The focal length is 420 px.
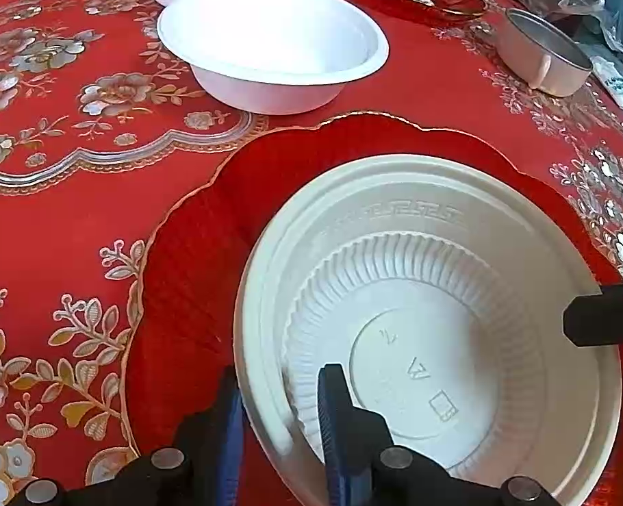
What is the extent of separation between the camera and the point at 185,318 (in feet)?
0.381

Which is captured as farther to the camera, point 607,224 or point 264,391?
point 607,224

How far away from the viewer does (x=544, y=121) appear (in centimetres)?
31.6

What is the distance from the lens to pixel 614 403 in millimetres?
122

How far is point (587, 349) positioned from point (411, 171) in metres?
0.104

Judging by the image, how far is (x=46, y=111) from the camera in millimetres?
212

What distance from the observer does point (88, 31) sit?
267 mm

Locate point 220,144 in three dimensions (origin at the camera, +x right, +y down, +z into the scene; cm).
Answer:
(-4.9, -5.9, 21.9)

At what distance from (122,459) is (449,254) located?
0.503 ft

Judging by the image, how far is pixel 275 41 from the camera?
10.53 inches

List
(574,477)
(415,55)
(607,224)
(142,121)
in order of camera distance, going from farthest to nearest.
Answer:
(415,55) > (607,224) > (142,121) > (574,477)

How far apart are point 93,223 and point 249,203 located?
3.48 inches

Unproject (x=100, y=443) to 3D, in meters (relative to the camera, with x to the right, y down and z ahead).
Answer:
(-0.077, 0.070, 0.130)

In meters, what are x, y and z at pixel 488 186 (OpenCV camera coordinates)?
(0.074, -0.028, 0.165)

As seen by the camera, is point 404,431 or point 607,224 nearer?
point 404,431

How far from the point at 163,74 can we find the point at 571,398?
285 millimetres

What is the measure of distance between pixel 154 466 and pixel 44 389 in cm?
9.6

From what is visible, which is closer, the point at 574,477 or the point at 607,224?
the point at 574,477

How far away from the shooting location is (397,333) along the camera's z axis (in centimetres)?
16.5

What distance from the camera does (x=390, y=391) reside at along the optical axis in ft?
0.503

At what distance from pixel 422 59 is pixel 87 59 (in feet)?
0.855

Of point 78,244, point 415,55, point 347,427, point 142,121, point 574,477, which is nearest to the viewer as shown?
point 347,427

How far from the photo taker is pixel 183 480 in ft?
0.234
